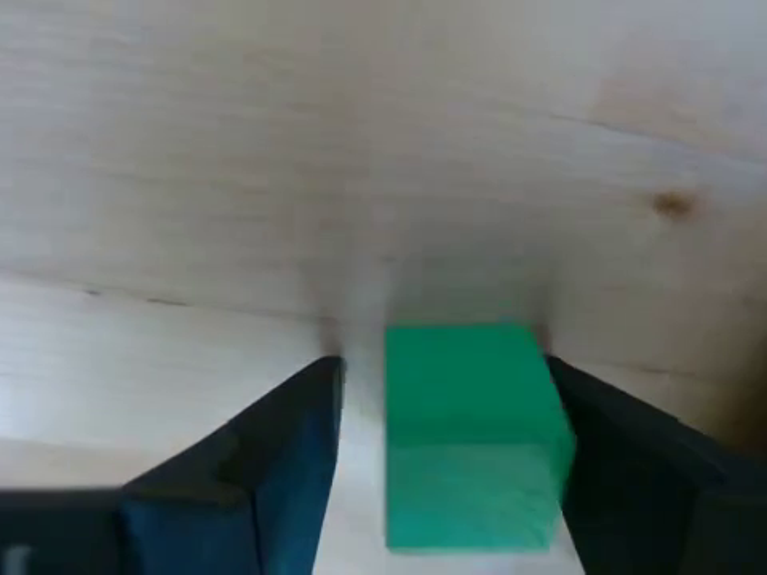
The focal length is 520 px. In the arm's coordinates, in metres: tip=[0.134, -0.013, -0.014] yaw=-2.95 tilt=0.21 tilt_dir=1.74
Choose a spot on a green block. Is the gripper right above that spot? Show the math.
Green block: pixel (464, 432)
Where the gripper would land: (446, 372)
Gap right in the image ≈ 0.001 m
Gap up in the image ≈ 0.011 m (as if seen from straight overhead; perspective puts the point's pixel below the landing spot)
Image right, in the arm's axes = (cos(yaw), sin(yaw)) = (cos(-2.95), sin(-2.95)) = (-0.982, -0.190)
Image up, in the arm's axes = (-sin(yaw), cos(yaw)) = (0.190, -0.982)
Move = gap right × image right + gap up × image up = 0.001 × (-0.982, -0.190) + 0.011 × (0.190, -0.982) = (0.001, -0.011) m
Target = tip + move = (0.134, -0.013) + (0.001, -0.011) = (0.135, -0.024) m
Distance to move = √(0.001² + (-0.011)²) = 0.011 m
Lined up (within 0.02 m)? 0.011 < 0.02, so yes
